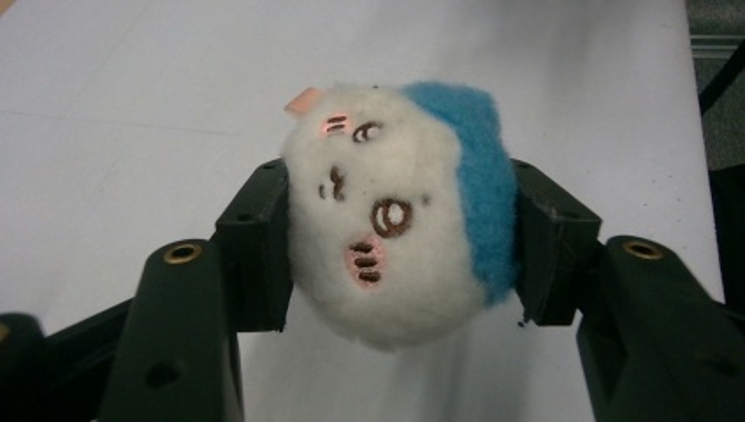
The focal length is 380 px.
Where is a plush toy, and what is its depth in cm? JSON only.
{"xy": [399, 229], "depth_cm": 7.5}
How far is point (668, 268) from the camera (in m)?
0.067
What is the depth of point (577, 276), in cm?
7.6
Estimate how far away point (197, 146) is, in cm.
20.7
